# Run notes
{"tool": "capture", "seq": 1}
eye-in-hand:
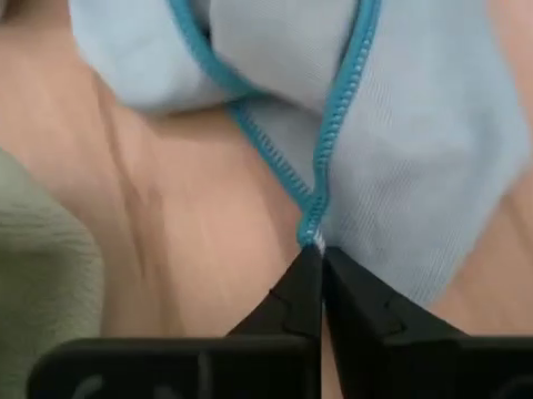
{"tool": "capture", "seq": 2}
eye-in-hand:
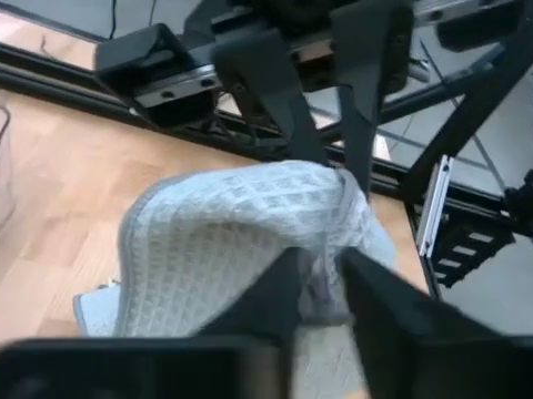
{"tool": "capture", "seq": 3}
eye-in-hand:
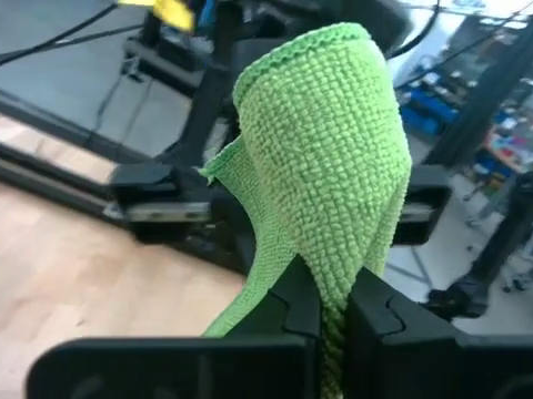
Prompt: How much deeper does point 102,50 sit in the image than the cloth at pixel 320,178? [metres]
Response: 3.679 meters

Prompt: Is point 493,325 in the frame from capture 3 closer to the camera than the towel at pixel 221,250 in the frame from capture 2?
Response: no

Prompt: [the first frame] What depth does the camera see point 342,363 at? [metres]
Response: 0.080 meters

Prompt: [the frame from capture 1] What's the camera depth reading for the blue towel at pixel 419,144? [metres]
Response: 0.101 meters

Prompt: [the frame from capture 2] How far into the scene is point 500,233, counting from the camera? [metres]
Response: 0.610 meters

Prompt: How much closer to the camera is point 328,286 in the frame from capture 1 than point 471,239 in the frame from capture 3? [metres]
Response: 4.029 meters

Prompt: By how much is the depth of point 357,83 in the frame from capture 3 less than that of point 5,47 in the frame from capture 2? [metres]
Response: 0.426 meters

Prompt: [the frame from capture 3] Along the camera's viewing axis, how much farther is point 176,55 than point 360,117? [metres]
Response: 0.940 meters

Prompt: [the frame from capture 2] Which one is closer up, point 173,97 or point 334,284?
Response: point 334,284

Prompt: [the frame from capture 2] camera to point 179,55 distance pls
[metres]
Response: 0.166 meters

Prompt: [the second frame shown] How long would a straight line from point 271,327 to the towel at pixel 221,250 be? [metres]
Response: 0.059 meters

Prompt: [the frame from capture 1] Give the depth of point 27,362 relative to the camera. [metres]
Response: 0.102 meters

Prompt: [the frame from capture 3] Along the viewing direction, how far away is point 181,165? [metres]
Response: 0.580 meters

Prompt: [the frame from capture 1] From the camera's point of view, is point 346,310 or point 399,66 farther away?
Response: point 399,66

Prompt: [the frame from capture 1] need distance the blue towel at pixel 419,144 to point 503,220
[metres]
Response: 0.035 meters

